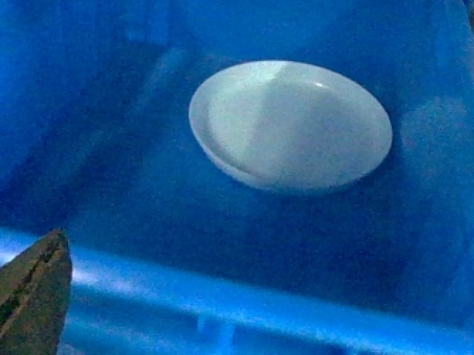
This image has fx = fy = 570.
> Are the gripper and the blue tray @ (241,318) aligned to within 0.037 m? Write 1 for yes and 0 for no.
0
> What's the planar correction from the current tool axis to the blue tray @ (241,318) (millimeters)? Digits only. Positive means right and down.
(-14, 76)
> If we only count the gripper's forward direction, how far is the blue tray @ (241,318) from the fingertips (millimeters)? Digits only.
51
